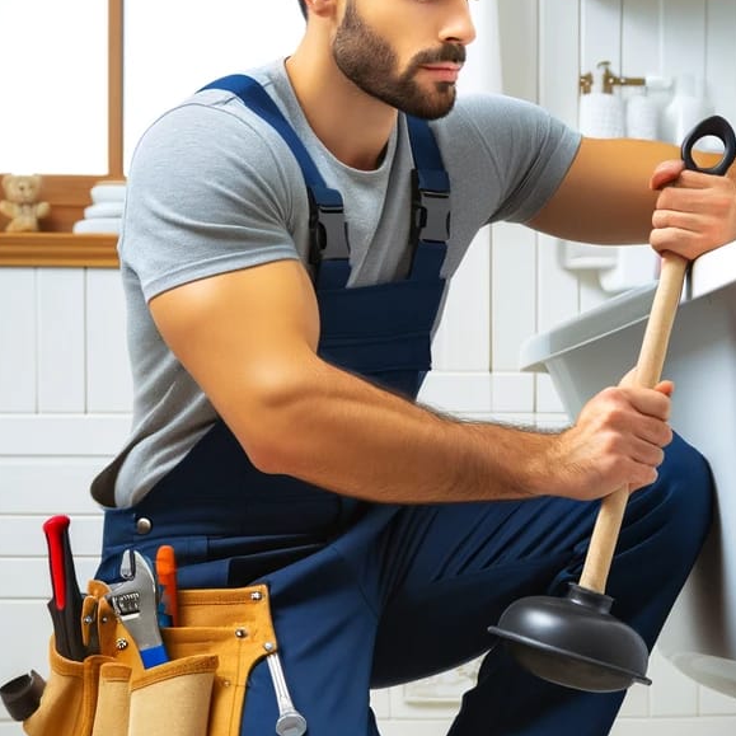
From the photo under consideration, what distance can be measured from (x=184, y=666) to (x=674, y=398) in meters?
0.59

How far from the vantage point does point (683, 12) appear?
9.31 ft

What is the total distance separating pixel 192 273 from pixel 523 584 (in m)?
0.52

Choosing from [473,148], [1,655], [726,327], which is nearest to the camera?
[726,327]

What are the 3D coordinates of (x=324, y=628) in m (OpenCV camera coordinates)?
(-0.04, 0.27, 1.61)

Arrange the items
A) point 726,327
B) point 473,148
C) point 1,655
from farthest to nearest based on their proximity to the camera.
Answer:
point 1,655, point 473,148, point 726,327

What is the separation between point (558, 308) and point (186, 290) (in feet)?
4.46

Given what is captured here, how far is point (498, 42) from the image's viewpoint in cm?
272

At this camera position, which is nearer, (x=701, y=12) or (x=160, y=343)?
(x=160, y=343)

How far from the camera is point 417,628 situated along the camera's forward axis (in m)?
1.78

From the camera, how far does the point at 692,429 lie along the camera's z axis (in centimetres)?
168

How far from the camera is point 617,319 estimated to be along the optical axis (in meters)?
1.78

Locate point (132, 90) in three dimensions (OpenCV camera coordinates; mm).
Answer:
(-429, -506, 2951)

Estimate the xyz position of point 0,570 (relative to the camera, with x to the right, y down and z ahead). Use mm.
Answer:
(-609, 336, 2655)

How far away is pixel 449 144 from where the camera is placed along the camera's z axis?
1.84 m

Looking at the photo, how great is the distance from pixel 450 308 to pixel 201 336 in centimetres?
128

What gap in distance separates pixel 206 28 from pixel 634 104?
0.81 metres

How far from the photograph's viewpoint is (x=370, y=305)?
5.57ft

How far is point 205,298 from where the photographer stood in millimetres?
1503

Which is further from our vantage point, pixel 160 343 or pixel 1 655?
pixel 1 655

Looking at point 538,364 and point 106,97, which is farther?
point 106,97

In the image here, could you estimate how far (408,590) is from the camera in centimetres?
175

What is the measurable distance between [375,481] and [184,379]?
0.28 meters
